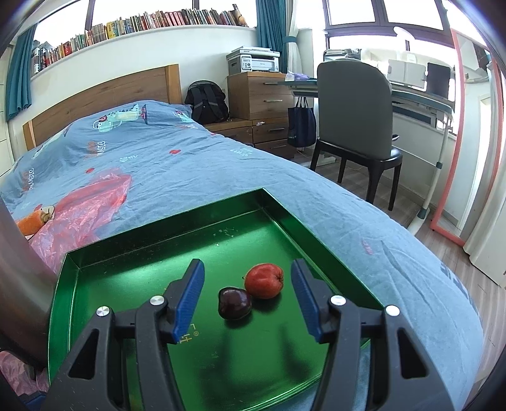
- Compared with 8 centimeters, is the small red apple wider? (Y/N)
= N
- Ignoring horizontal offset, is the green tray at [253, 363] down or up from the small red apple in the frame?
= down
